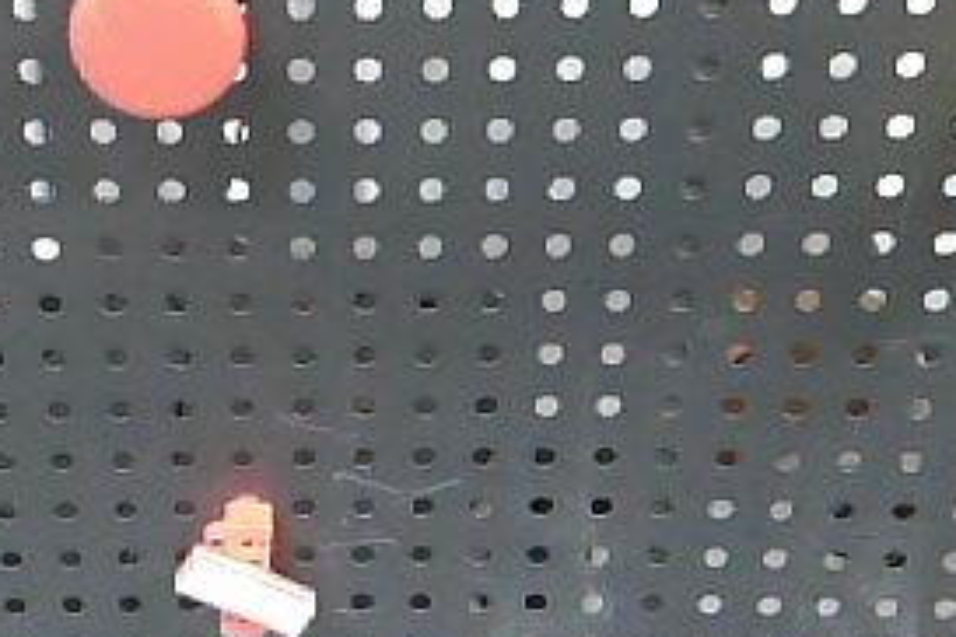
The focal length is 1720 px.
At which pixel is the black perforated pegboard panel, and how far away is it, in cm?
(614, 197), 41.8 cm
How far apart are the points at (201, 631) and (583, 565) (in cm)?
10.7
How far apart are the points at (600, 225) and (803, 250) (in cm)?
5.1
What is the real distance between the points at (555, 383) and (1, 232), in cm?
14.5
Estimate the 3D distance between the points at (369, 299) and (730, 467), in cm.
10.7
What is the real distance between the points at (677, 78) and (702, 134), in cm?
1.6
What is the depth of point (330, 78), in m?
0.405
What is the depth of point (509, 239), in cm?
42.4
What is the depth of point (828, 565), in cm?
46.4
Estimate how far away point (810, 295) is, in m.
0.430
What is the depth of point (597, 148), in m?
0.411
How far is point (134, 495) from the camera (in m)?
0.456
